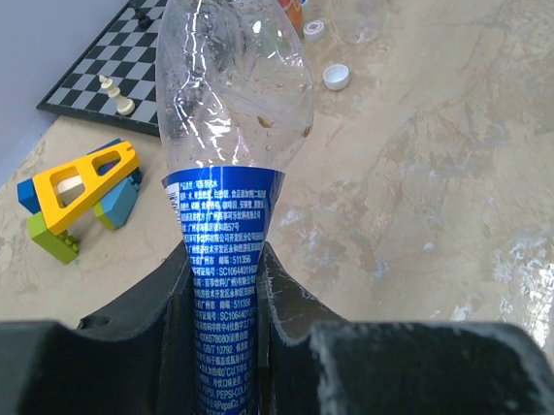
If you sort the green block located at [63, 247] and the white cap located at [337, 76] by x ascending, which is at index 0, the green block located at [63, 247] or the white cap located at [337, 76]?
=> the green block
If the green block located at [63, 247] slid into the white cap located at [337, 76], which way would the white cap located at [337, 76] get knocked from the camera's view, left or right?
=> right
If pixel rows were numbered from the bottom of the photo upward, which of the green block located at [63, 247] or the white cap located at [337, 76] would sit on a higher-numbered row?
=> the white cap
